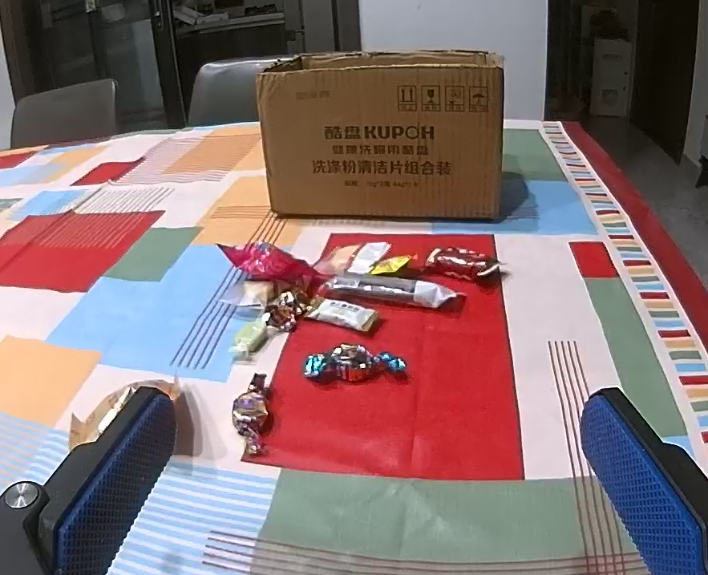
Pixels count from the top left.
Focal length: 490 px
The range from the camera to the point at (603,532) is 203 millimeters.
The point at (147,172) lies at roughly 682 millimeters from the camera.
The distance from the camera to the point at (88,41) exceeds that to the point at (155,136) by 781 millimeters.
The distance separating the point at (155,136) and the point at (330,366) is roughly 723 millimeters.
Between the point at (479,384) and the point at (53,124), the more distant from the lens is the point at (53,124).
